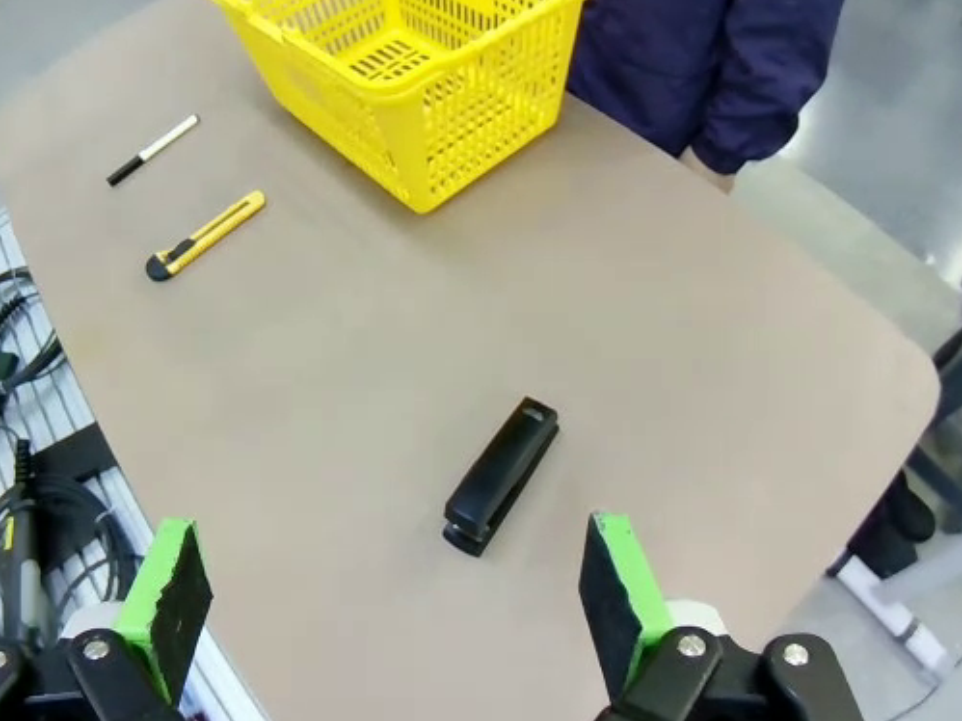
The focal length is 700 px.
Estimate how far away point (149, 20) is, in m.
1.021
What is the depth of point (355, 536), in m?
0.506
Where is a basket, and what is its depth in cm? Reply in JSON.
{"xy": [411, 27], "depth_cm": 82.2}
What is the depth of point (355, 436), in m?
0.553
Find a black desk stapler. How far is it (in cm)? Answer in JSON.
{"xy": [475, 509], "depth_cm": 45.6}
